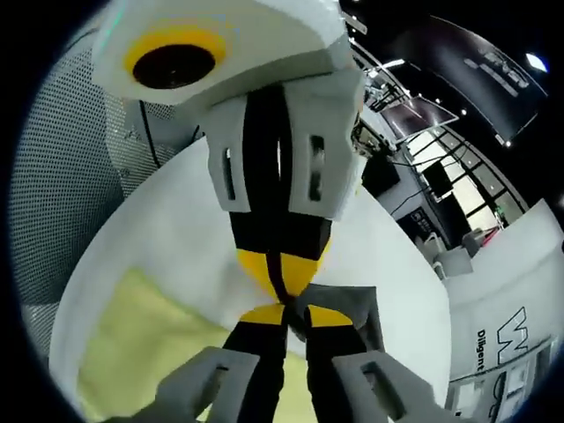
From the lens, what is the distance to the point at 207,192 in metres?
0.198

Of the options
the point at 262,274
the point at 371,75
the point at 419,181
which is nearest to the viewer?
the point at 262,274

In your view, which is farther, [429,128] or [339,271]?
[429,128]

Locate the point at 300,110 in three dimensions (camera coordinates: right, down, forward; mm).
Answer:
(3, -45, 65)

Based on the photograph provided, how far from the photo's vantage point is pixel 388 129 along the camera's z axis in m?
0.502

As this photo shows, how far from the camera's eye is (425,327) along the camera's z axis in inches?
14.55

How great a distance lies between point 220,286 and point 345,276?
18.1 centimetres

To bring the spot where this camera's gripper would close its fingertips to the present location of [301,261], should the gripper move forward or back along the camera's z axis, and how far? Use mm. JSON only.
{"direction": "back", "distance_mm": 23}

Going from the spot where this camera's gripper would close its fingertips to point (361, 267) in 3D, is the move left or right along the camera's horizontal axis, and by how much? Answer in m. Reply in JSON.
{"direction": "right", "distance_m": 0.108}

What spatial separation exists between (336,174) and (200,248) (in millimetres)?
147

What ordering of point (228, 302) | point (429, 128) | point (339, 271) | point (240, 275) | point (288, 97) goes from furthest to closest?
1. point (429, 128)
2. point (339, 271)
3. point (240, 275)
4. point (228, 302)
5. point (288, 97)

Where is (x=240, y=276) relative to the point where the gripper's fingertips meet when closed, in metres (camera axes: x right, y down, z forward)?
(-0.064, 0.000, 0.046)

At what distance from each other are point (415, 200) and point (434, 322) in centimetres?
162.8

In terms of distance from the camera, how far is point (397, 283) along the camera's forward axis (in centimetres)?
35.7

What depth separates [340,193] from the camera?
0.076m

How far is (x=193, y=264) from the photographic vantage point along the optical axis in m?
0.151

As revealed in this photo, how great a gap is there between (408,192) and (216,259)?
2218 millimetres

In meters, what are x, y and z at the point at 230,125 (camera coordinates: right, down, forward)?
(-0.030, -0.046, 0.078)

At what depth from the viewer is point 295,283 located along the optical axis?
11.5 cm

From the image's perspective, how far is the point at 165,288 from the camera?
0.124 m

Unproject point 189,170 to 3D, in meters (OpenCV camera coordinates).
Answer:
(-0.127, -0.062, 0.196)

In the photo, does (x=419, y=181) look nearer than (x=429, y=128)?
No

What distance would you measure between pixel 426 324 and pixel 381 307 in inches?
11.74

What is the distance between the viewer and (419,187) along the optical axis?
1.745 m

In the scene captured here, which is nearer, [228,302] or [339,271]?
[228,302]

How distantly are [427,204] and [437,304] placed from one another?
4.892ft

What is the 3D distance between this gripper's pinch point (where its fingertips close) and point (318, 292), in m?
0.094
